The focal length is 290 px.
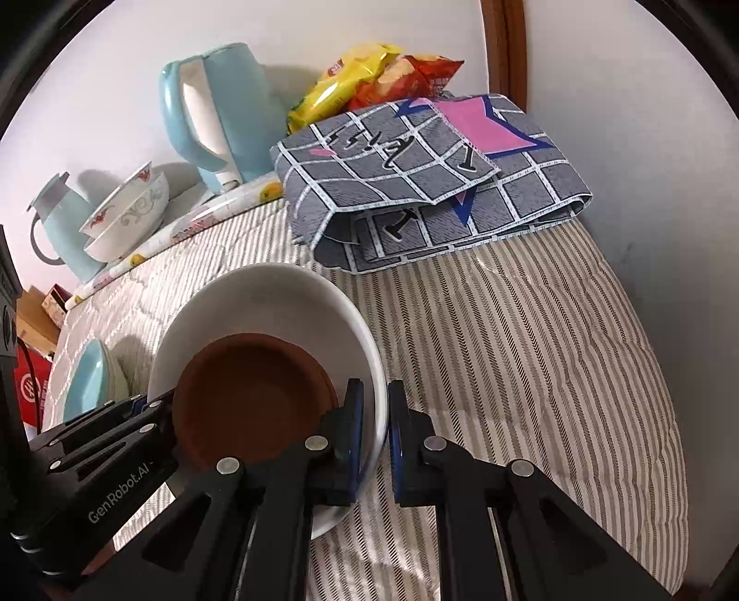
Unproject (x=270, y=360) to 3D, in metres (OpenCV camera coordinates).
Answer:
(-0.045, 0.019, 0.116)

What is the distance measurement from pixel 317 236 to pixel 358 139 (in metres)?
0.13

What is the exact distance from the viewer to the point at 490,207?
0.690 ft

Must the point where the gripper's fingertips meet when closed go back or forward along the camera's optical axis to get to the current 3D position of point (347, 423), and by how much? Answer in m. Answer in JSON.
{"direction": "back", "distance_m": 0.043}

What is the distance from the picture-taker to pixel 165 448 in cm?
8.0

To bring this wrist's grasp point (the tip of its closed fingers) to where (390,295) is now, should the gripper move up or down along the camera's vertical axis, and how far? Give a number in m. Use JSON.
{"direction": "up", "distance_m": 0.051}

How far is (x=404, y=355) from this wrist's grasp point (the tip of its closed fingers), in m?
0.05

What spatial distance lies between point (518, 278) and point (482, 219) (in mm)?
57

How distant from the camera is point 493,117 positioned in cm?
21.2

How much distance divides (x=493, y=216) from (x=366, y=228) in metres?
0.10

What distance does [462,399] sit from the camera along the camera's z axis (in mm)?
157

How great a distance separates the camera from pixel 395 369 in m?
0.18

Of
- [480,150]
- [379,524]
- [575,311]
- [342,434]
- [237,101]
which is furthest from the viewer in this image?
[237,101]

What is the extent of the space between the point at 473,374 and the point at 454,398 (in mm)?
19

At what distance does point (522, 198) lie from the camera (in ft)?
0.65

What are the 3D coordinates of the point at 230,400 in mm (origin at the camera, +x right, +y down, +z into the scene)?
(-64, 37, 109)

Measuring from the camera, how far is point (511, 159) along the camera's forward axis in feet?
0.67

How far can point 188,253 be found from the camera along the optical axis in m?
0.29

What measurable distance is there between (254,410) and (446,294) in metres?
0.14

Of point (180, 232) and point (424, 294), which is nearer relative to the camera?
point (424, 294)

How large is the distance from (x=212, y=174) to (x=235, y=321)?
273mm

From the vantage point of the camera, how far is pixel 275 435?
4.28 inches

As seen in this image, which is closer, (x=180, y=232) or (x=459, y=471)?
(x=459, y=471)

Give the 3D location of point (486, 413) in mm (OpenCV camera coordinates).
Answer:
(65, 57, 150)

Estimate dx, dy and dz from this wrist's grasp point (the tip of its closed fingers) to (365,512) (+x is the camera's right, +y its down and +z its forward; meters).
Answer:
(-0.007, 0.074, 0.003)

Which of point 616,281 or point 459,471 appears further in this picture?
point 616,281

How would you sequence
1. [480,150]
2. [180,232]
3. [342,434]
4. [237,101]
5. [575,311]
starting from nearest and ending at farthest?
[342,434], [575,311], [480,150], [237,101], [180,232]
